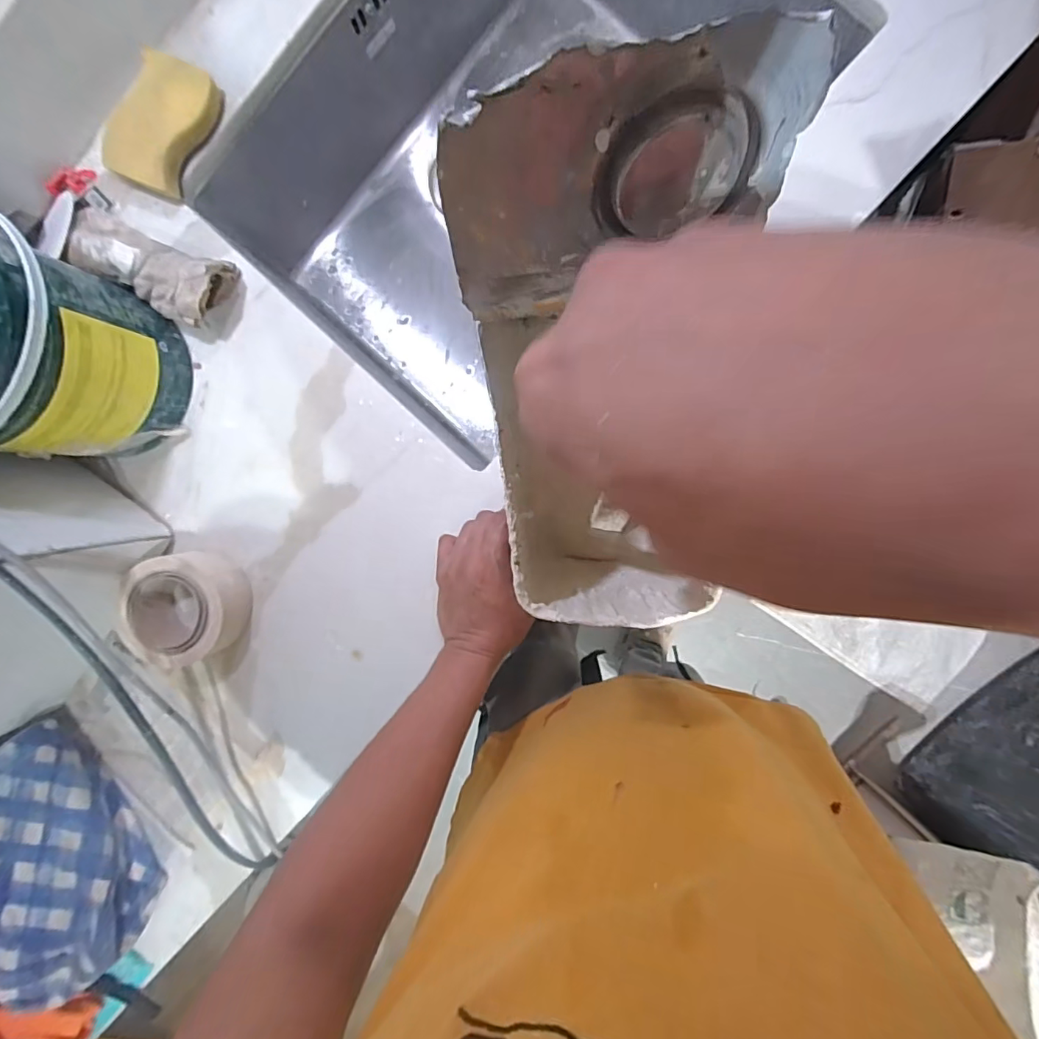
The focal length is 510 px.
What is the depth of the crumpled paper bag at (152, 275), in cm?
48.2
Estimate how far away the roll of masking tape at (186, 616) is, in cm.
50.4
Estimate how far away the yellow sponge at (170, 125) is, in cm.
48.1
